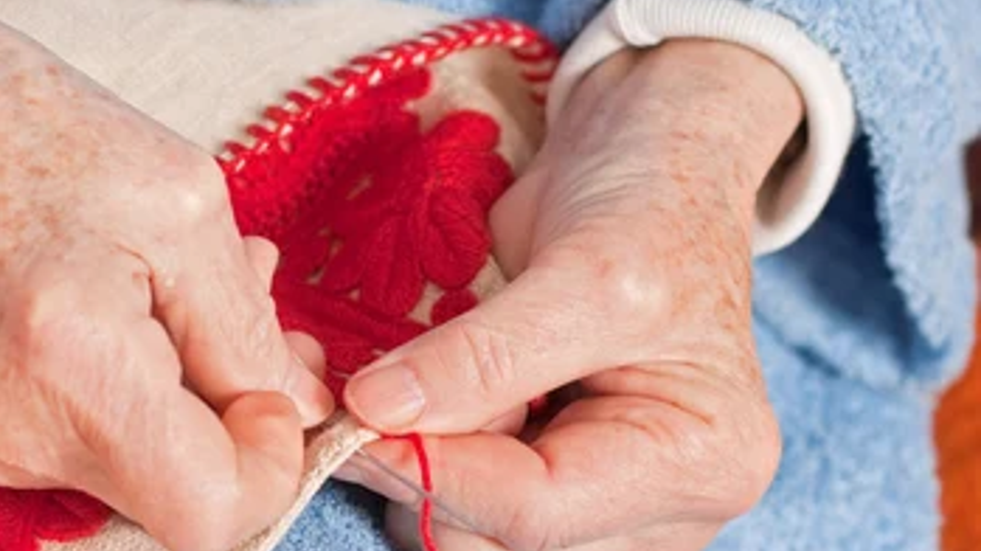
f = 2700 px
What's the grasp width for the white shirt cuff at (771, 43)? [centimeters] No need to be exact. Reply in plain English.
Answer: The white shirt cuff at (771, 43) has a width of 6 cm.
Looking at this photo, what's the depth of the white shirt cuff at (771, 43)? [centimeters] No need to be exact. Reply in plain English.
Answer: The estimated depth of the white shirt cuff at (771, 43) from the camera is 62 cm.
